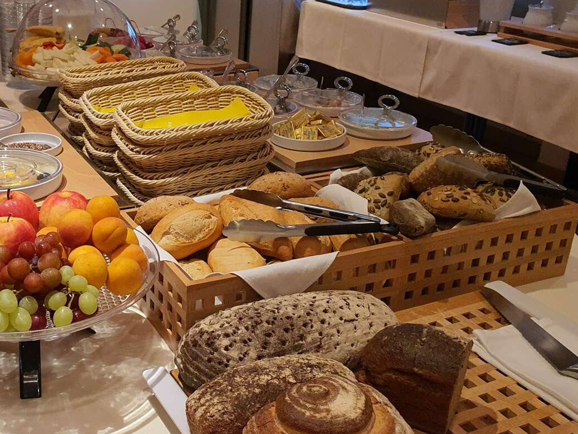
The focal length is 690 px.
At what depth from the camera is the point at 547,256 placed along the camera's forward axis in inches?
44.9

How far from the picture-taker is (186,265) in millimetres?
912

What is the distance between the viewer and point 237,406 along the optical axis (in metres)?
0.67

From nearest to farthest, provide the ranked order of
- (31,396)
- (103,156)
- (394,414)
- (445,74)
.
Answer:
1. (394,414)
2. (31,396)
3. (103,156)
4. (445,74)

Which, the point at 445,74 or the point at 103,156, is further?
the point at 445,74

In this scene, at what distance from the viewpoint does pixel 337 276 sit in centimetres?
92

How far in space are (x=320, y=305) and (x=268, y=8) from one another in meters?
3.61

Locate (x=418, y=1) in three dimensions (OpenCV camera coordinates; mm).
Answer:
(609, -1018, 3300)

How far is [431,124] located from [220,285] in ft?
11.9

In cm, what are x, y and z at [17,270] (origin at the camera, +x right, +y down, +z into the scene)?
(-29, 6, 73)

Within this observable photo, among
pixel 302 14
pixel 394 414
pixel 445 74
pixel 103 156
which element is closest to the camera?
pixel 394 414

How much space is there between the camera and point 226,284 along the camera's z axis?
2.74 ft

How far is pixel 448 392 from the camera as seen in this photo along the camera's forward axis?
72cm

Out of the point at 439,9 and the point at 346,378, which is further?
the point at 439,9

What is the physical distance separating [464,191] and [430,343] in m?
0.36

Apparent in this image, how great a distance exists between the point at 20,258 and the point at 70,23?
1.42 metres

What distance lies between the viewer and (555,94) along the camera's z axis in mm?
2579

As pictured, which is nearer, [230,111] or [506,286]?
[506,286]

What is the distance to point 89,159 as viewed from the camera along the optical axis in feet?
4.39

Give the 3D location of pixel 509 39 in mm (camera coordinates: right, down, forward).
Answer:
(931, -750, 2970)

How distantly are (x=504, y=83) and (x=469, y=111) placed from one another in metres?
0.21

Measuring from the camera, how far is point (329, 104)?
5.66 ft

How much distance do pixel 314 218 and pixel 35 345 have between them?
43 centimetres
